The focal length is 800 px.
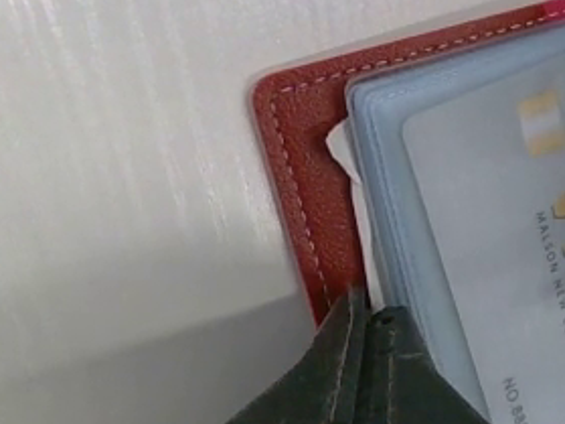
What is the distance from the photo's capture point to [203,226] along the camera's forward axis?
0.143m

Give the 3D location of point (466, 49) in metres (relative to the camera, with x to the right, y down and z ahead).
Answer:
(0.034, -0.030, 0.145)

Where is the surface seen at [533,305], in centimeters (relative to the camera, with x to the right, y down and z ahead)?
(5.0, 1.9, 15.2)

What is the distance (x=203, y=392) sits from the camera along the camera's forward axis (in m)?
0.150

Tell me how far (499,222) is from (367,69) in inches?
1.48

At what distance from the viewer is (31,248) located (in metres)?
0.137

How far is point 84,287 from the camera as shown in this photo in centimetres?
14.0

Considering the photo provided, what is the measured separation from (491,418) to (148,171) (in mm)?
81

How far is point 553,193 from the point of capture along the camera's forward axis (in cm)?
14.8

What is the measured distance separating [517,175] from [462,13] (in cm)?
3.2

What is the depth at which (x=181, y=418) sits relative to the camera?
0.149m

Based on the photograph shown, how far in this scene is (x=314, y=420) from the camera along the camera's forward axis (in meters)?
0.089

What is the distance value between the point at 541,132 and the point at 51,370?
0.097 m

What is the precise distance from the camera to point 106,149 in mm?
137

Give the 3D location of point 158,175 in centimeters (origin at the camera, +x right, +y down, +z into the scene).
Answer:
(-2.0, -0.6, 14.0)

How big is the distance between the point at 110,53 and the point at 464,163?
0.063 m

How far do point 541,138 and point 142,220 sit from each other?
0.074 meters

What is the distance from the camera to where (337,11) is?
5.57 inches
